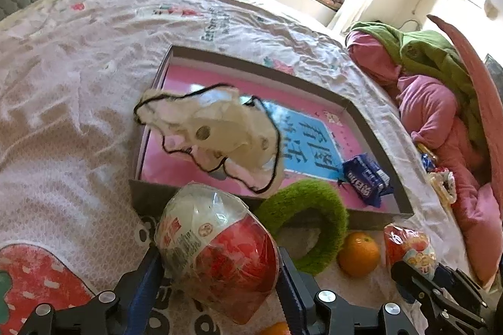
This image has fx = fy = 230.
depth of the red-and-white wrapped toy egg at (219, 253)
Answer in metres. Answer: Around 0.091 m
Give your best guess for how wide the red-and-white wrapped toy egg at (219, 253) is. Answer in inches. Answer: Around 2.4 in
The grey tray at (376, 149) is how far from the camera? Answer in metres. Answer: Around 0.277 m
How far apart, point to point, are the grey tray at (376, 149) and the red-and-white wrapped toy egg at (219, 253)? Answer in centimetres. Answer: Around 30.7 cm
